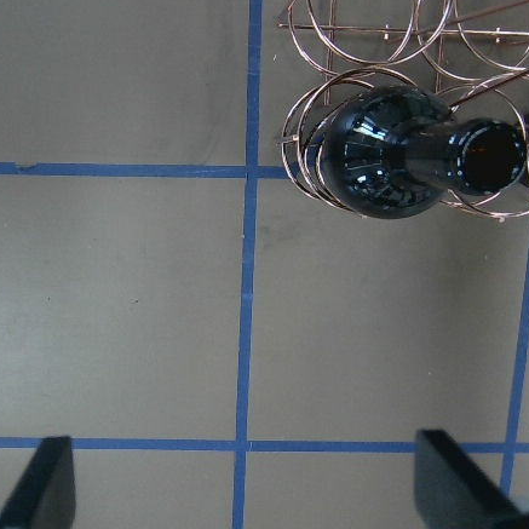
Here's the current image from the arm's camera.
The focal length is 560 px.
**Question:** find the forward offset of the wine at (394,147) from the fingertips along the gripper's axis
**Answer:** Still 11 cm.

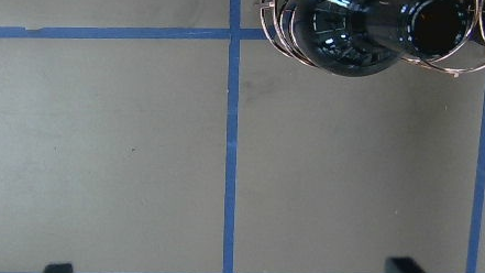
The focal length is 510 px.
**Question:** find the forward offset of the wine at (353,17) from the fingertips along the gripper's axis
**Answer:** Still 12 cm.

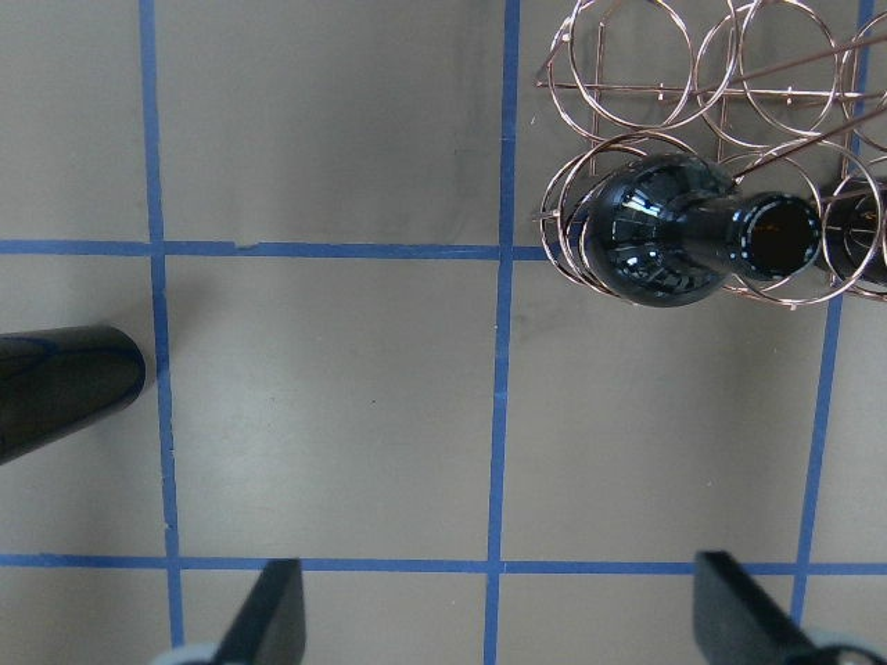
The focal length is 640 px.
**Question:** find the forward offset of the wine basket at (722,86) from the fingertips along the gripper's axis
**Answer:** Still 20 cm.

